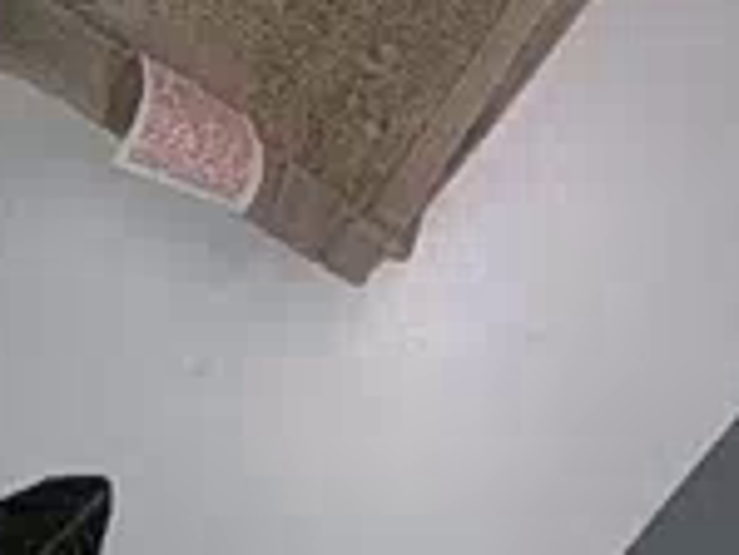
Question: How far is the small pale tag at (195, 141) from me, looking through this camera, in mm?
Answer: 208 mm

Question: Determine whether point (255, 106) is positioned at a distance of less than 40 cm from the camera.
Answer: yes

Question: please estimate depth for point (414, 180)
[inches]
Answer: 9.8 in

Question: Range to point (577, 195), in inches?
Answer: 10.8 in

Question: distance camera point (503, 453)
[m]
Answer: 0.313 m

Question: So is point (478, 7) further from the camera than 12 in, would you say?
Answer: no

